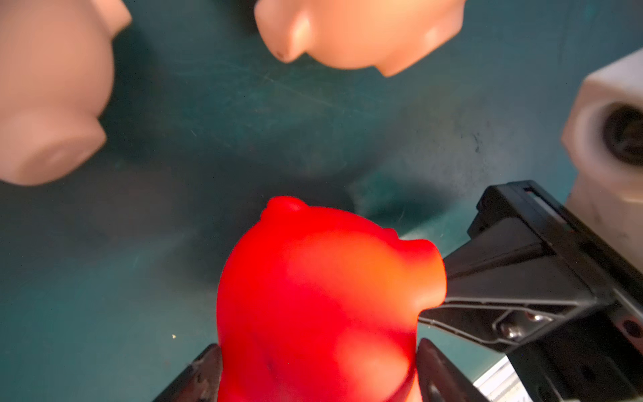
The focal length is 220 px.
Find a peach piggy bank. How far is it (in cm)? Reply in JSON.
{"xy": [327, 288], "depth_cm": 8.3}
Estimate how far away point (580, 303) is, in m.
0.104
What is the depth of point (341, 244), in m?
0.088
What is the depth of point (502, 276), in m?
0.120
